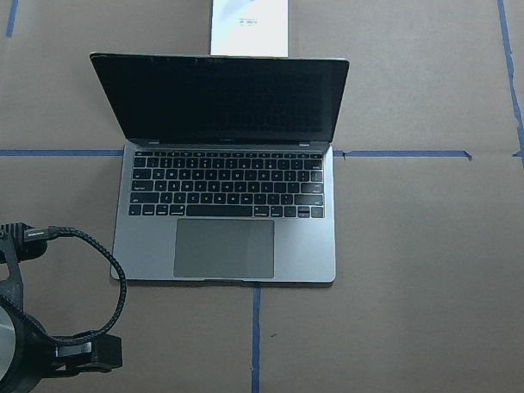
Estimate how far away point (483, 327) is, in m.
0.808
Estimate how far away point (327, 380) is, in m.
0.784
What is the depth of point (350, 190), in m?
0.879
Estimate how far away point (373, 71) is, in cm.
94.8
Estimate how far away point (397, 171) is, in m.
0.891
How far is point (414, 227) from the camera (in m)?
0.858
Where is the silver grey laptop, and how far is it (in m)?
(227, 171), 0.877 m
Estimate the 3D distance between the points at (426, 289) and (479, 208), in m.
0.149
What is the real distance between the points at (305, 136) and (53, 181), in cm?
37.6
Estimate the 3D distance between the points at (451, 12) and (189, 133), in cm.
47.6
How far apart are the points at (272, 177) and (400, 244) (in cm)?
20.6
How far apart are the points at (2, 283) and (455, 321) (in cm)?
58.4
